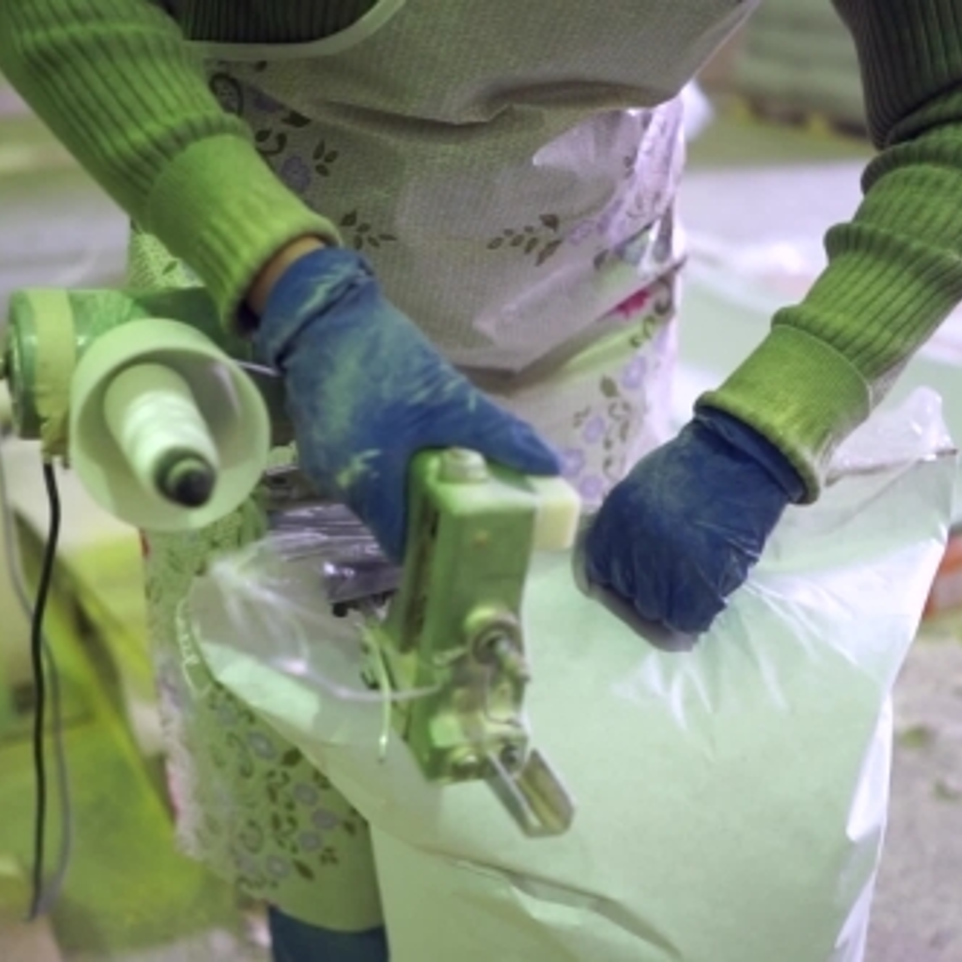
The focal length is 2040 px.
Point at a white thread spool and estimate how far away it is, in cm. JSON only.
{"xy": [163, 433], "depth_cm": 103.9}
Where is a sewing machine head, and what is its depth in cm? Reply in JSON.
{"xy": [407, 609], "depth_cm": 111.2}
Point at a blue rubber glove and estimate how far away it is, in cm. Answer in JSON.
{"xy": [375, 392], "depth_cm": 108.6}
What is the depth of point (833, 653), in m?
1.338
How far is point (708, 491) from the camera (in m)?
1.290
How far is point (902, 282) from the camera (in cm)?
132.7
